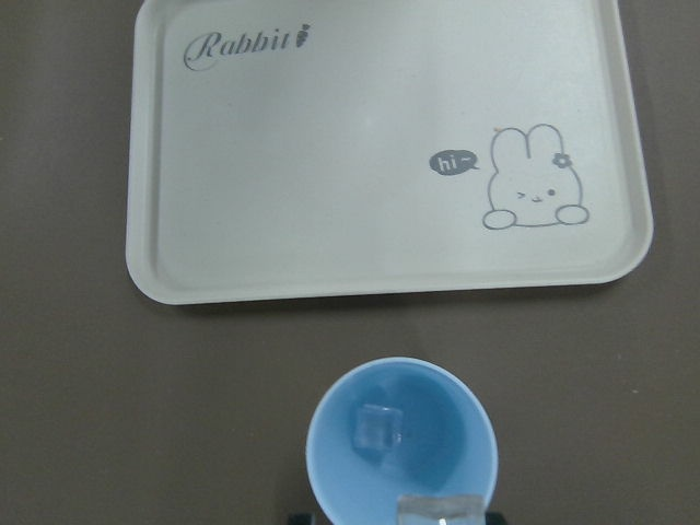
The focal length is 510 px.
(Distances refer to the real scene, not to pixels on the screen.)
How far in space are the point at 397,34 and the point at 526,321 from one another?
0.651 ft

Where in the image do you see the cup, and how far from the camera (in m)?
(443, 443), 0.265 m

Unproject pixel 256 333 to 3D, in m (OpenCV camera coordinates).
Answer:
(-0.057, 0.044, 0.305)

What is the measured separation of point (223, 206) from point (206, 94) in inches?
3.12

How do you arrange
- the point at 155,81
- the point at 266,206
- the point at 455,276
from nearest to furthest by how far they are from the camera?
the point at 455,276 < the point at 266,206 < the point at 155,81

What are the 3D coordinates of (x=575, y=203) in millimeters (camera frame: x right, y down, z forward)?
(131, -33, 294)

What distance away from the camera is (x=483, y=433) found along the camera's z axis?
0.675ft

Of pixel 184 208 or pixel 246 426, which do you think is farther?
pixel 184 208

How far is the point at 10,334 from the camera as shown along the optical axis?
1.062ft

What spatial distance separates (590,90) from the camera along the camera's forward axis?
1.002ft

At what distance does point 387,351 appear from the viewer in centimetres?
29.3

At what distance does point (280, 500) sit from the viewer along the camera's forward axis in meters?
0.285

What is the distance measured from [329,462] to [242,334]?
0.107 metres

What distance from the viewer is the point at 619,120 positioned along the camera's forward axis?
300 mm

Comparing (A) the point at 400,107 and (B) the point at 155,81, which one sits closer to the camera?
(A) the point at 400,107

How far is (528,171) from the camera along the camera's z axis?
11.86 inches

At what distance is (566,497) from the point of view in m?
0.268

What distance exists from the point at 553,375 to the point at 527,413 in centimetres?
2.6
